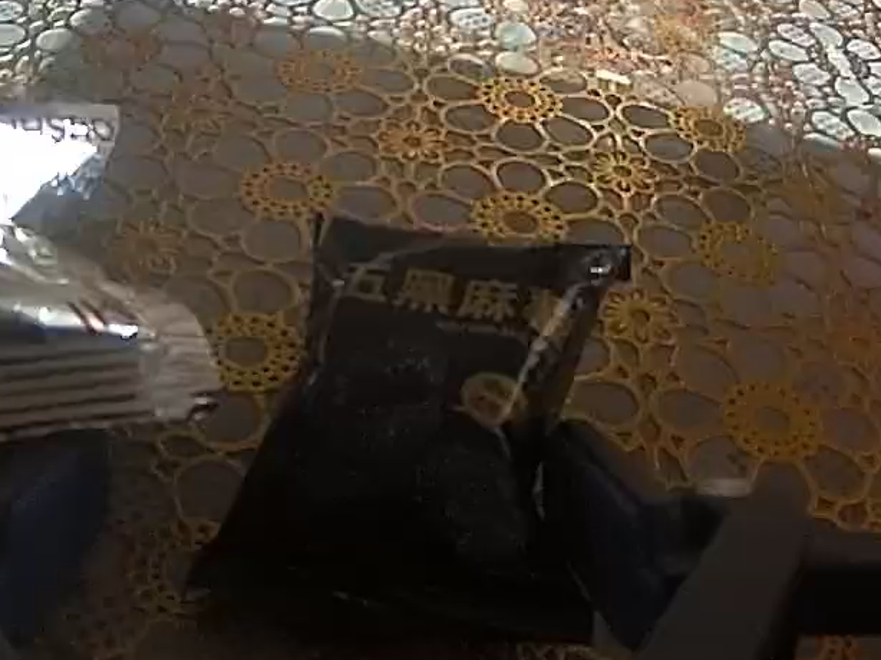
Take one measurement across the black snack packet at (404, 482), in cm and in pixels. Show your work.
Real size ≈ 5.5 cm
Edge pixels: (389, 626), (430, 234)
Apparent size = √((430 − 389)² + (626 − 234)²) = 394 px
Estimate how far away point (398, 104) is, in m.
0.252
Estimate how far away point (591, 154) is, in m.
0.243
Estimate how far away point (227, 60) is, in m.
0.261
